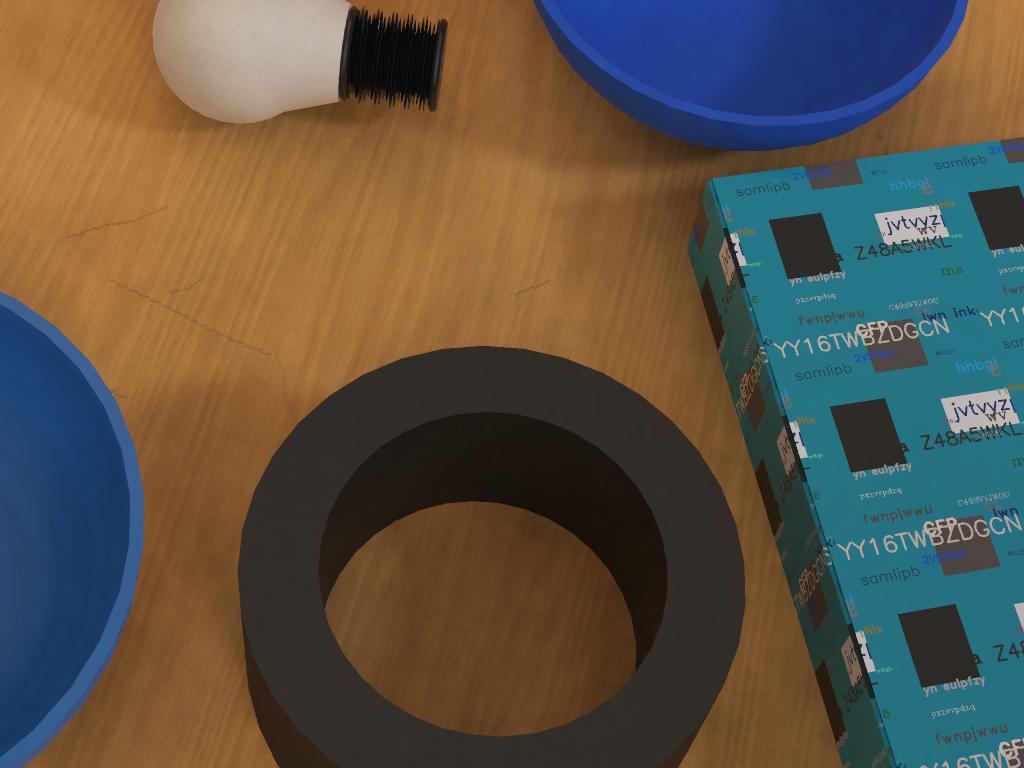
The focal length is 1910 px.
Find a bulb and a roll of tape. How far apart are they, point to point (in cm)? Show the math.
Bulb: at (292, 56), depth ≈ 49.3 cm
Roll of tape: at (514, 457), depth ≈ 45.2 cm
Gap in the image plane ≈ 11.7 cm
Depth gap = 49.3 - 45.2 = 4.1 cm
Total distance = √(gap in the image plane² + depth gap²) = √(11.7² + 4.1²) = 12.4 cm
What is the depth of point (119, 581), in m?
0.423
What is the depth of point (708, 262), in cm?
49.8
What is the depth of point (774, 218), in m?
0.483
